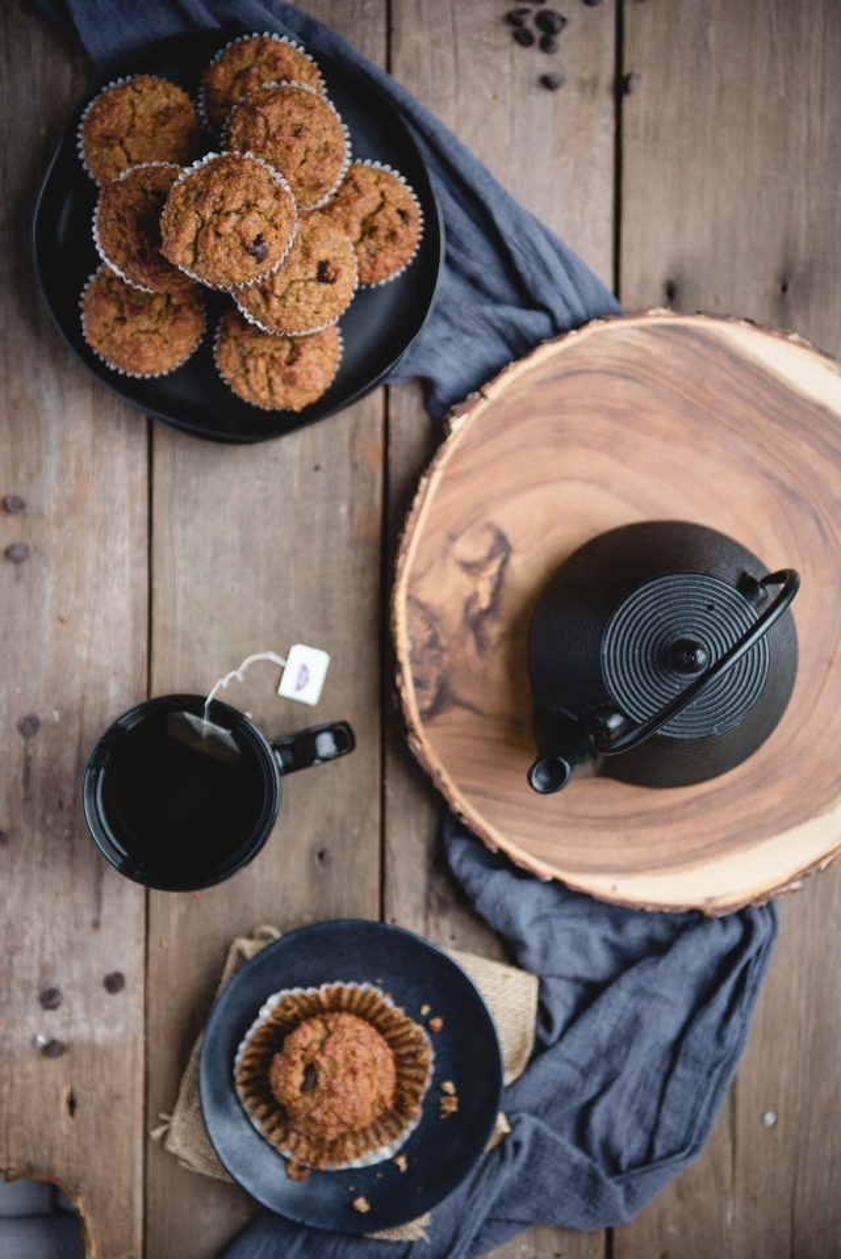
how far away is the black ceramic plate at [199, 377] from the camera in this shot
66.2 cm
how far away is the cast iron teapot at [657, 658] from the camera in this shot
58.1 cm
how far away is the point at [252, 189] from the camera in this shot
59.5 cm
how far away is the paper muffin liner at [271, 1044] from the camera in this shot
66.9 cm
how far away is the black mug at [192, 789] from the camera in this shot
64.8 cm
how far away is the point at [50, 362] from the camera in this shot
69.3 cm
